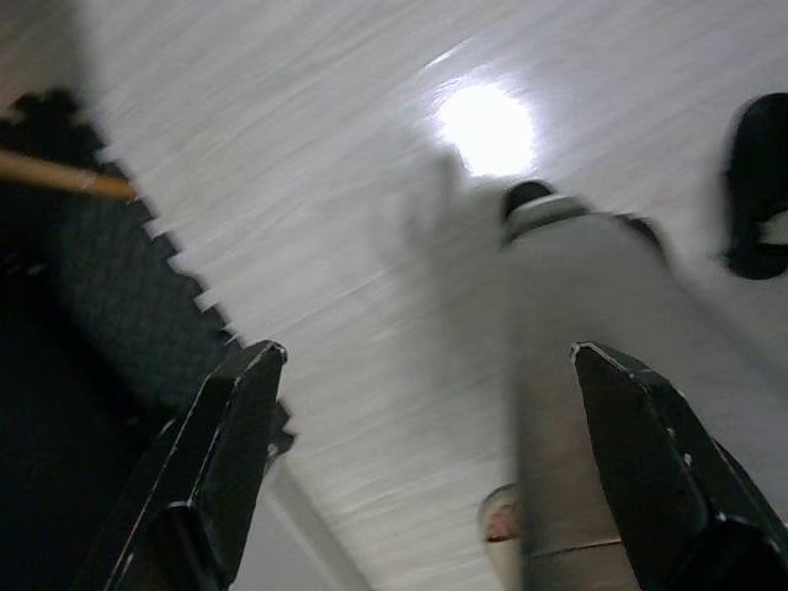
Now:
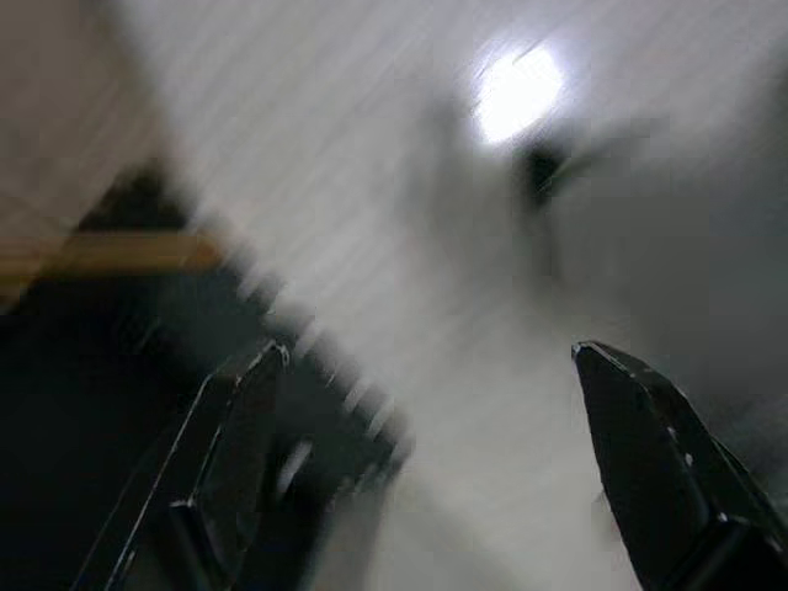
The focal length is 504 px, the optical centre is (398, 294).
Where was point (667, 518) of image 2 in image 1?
on the gripper
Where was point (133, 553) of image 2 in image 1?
on the gripper
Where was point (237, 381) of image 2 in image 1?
on the gripper
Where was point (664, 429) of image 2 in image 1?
on the gripper
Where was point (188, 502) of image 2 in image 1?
on the gripper
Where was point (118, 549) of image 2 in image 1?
on the gripper
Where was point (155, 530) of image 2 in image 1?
on the gripper
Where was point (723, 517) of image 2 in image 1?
on the gripper
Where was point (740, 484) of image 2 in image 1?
on the gripper
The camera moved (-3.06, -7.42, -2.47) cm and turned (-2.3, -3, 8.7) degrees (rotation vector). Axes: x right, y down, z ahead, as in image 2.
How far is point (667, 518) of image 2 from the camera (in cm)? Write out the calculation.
In image 1: it moves with the camera, so can't triangulate
Estimated depth ≈ 7.8 cm
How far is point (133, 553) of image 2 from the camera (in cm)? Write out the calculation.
In image 1: it moves with the camera, so can't triangulate
Estimated depth ≈ 6.3 cm
